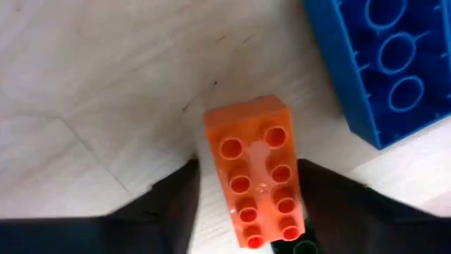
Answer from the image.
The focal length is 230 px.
Prompt: Which way, left or right, should the orange block @ (249, 131) be dragged across the image to reach the blue block @ (382, 92)?
(a) right (b) left
Response: a

Prompt: Judging by the image, which way, down or up, should the blue block @ (382, 92) go to reach the orange block @ (249, 131)?
(a) up (b) down
Response: b

